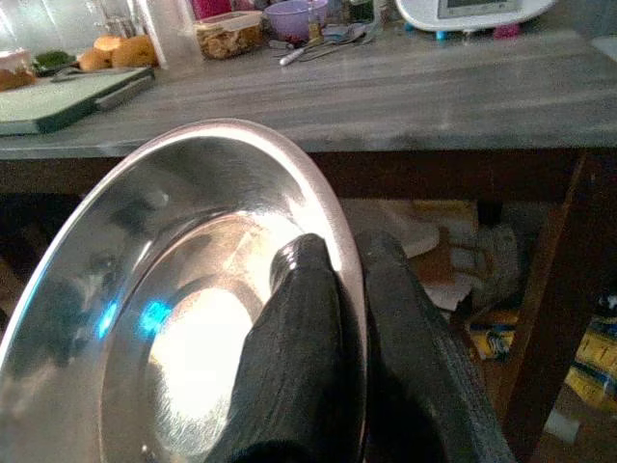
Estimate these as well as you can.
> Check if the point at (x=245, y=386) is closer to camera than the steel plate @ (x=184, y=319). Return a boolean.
true
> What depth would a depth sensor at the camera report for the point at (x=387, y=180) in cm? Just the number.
41
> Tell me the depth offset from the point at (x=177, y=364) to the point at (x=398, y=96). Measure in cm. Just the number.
30
